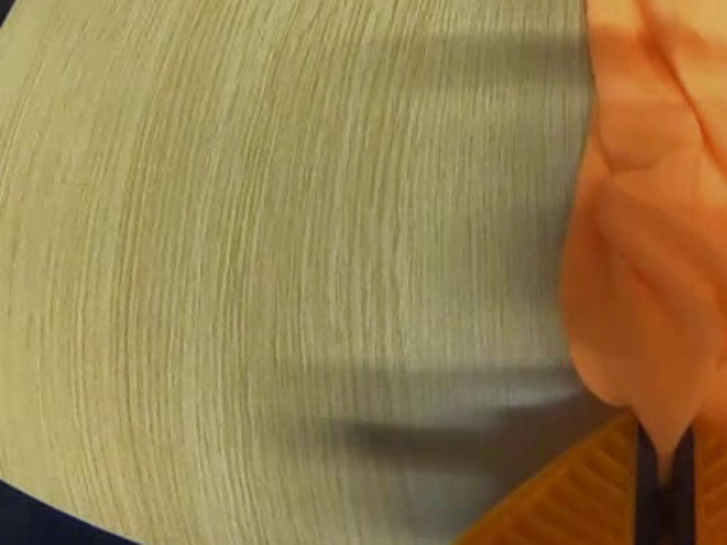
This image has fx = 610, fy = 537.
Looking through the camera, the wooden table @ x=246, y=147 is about 24.4cm away.
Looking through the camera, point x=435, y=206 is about 20.6cm away.
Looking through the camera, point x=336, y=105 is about 23.3cm away.
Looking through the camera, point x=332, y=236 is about 21.8cm away.
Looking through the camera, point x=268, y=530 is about 20.7cm away.
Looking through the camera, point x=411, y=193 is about 21.1cm away.
